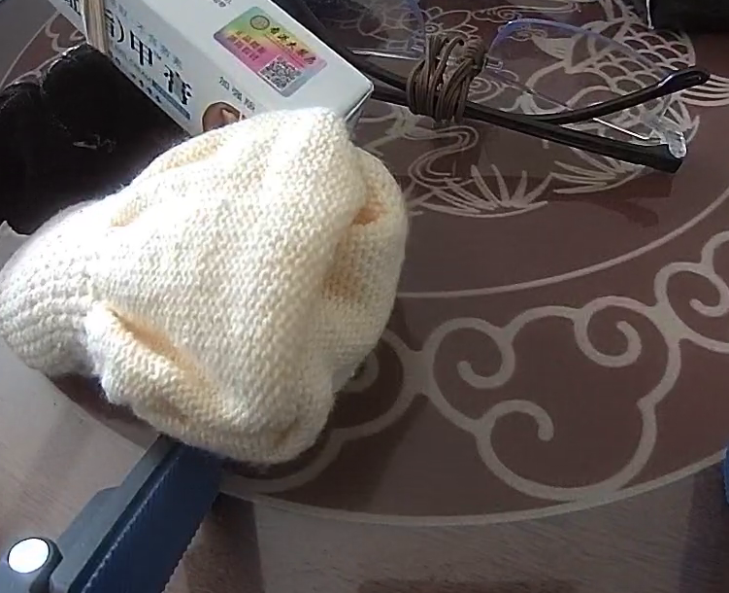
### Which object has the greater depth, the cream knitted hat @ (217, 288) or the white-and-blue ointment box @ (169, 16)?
the white-and-blue ointment box

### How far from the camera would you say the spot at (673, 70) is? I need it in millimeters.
about 166 millimeters

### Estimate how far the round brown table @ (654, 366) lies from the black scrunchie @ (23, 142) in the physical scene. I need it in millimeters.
about 160 millimeters

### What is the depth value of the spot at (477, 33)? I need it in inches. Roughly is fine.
about 7 inches

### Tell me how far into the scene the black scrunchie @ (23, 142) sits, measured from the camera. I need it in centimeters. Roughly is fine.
about 13 centimeters

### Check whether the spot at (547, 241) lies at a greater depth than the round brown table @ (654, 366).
yes

